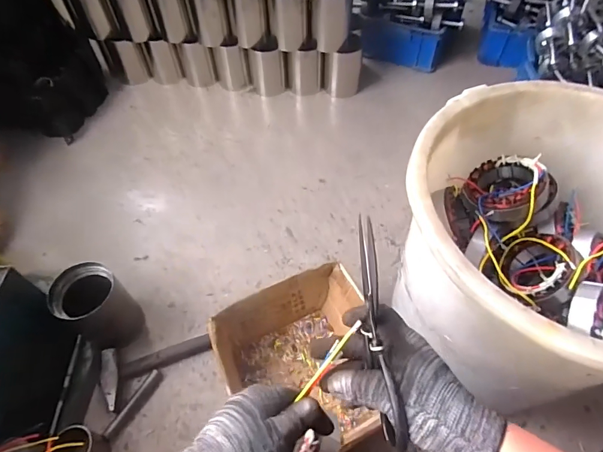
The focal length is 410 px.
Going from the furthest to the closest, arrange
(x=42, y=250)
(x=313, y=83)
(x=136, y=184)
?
(x=313, y=83)
(x=136, y=184)
(x=42, y=250)

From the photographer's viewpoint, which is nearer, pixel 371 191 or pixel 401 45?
pixel 371 191

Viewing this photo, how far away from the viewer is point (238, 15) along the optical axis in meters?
1.187

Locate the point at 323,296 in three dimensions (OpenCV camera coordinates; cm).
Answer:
(4.8, 15.0, 86.4)

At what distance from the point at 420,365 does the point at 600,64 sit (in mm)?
1106

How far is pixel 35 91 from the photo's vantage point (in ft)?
3.789

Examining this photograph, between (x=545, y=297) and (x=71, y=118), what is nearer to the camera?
(x=545, y=297)

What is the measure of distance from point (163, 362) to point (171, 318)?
98mm

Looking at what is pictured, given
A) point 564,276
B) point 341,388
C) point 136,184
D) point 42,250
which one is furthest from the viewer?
point 136,184

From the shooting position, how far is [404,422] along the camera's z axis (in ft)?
1.051

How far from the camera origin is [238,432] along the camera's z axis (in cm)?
33.2

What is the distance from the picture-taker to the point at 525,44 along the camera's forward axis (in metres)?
1.307

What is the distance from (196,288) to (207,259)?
0.079 metres

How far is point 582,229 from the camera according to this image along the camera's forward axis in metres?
0.691

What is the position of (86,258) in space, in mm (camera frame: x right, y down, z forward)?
(-529, 80, 1001)

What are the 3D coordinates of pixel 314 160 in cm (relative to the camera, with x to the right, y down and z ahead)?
(4.0, -19.1, 119.4)

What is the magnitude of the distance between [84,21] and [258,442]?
1391 millimetres

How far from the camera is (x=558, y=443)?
0.744 meters

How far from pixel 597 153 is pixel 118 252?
1.002 meters

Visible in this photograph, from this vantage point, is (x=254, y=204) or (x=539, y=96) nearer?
(x=539, y=96)

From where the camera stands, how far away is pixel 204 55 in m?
1.315

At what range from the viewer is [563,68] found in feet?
3.643

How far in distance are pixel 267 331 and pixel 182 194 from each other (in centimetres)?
46.9
